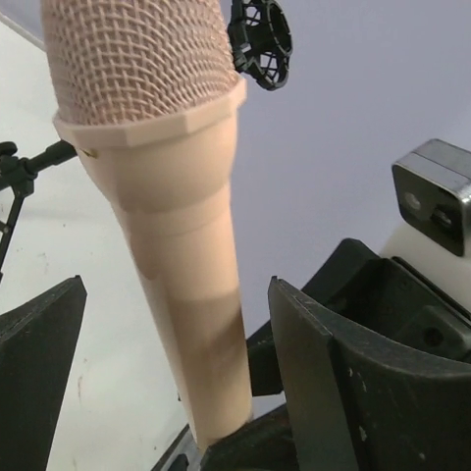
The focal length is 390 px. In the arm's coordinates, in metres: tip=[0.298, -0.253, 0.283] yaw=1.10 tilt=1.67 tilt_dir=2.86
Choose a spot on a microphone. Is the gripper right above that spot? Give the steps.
Microphone: at (151, 90)
Spot straight below the gripper: left of the image
Gap right in the image ~ -0.073 m (measured in the arm's xy plane; from this camera angle, the point appears right of the landing spot)
Gap up in the image ~ -0.026 m
Image right, in the arm's axes = (cos(yaw), sin(yaw)) = (cos(1.10), sin(1.10)) = (0.454, 0.891)
Image up, in the arm's axes = (-sin(yaw), cos(yaw)) = (-0.891, 0.454)
Move = gap right * image right + gap up * image up = -0.073 * (0.454, 0.891) + (-0.026) * (-0.891, 0.454) = (-0.010, -0.077) m
Goal = tip + move = (0.298, -0.253) + (-0.010, -0.077) = (0.288, -0.330) m
Distance to move = sqrt((-0.010)**2 + (-0.077)**2) = 0.078 m
Lined up (within 0.02 m)? 0.078 >= 0.02, so no
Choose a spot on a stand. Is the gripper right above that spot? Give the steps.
Stand: at (18, 172)
Spot straight below the gripper: left of the image
Gap right in the image ~ -0.016 m (measured in the arm's xy plane; from this camera angle, the point appears right of the landing spot)
Gap up in the image ~ 0.217 m
Image right, in the arm's axes = (cos(yaw), sin(yaw)) = (cos(1.10), sin(1.10)) = (0.454, 0.891)
Image up, in the arm's axes = (-sin(yaw), cos(yaw)) = (-0.891, 0.454)
Move = gap right * image right + gap up * image up = -0.016 * (0.454, 0.891) + 0.217 * (-0.891, 0.454) = (-0.201, 0.084) m
Goal = tip + move = (0.298, -0.253) + (-0.201, 0.084) = (0.097, -0.169) m
Distance to move = sqrt((-0.201)**2 + 0.084**2) = 0.218 m
Lined up (within 0.02 m)? 0.218 >= 0.02, so no
